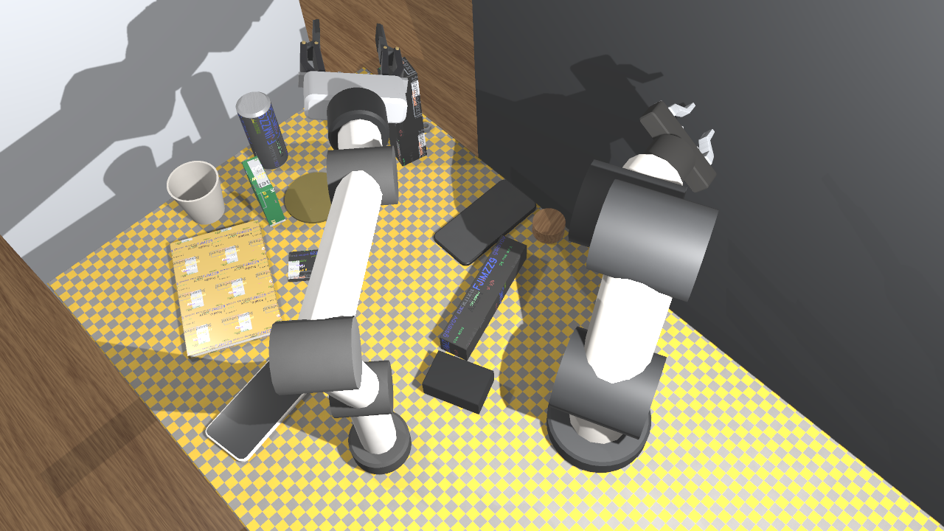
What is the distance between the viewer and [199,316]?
4.091ft

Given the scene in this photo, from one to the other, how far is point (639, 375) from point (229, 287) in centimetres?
62.9

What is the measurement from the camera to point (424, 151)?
1394mm

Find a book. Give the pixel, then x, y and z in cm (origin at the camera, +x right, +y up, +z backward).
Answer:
(224,289), at (-36.7, -3.6, -126.9)

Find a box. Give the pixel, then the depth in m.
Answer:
(458, 382), 1.155 m

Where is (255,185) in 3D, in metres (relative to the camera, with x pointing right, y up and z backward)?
(-0.323, 0.119, -1.275)

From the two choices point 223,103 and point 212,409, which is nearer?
point 212,409

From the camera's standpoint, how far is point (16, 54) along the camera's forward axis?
1248 millimetres

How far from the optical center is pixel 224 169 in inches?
55.23

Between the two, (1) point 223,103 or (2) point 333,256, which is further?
(1) point 223,103

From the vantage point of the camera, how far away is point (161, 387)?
3.943 feet

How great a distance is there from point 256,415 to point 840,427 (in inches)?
42.90

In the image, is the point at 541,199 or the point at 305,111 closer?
the point at 305,111

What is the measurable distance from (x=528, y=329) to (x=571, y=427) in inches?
6.84

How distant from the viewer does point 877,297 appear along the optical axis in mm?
1314

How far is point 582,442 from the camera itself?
110.4 centimetres

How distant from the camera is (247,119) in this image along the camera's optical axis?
1293 millimetres

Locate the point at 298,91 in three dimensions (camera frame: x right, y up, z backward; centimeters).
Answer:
(-35.1, 35.1, -172.9)

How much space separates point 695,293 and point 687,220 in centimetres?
86.6
